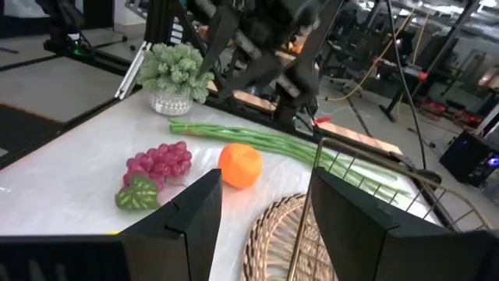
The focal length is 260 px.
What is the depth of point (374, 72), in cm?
394.8
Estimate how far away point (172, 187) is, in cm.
37.7
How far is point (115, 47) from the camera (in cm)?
303.6
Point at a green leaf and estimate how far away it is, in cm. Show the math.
Pixel: (136, 197)
Endpoints: (118, 192), (157, 192)
Apparent span = 157 - 118 = 39 px
Physical span ≈ 4.8 cm
Distance = focal length × physical span / apparent span = 260 × 4.8 / 39 = 32.0 cm
